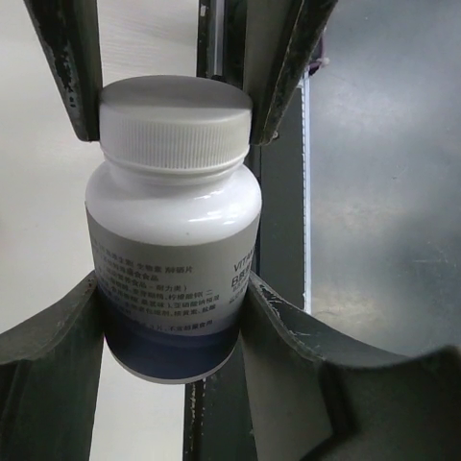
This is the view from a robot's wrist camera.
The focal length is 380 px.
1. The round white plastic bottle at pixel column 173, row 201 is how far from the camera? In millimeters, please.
93
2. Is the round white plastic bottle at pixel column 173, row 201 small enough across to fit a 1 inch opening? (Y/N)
N
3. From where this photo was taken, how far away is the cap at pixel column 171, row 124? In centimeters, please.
8.3
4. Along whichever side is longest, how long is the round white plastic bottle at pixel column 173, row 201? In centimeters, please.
9.7
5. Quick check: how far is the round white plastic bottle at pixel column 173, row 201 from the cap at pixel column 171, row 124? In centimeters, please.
1.9
